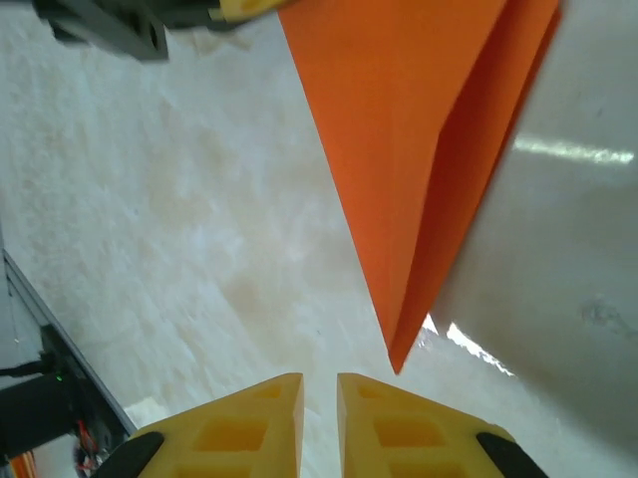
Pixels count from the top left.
Is the spot at pixel (196, 238) more remote from the camera than the spot at pixel (434, 148)? Reply YES or NO.
YES.

Check which of the spot at pixel (572, 428) and the spot at pixel (156, 195) is farther from the camera.
The spot at pixel (156, 195).

closest to cam between the spot at pixel (167, 328) and the spot at pixel (183, 428)?
The spot at pixel (183, 428).

What's the distance to the spot at pixel (236, 229) from the camera position in cm?
16.6cm.

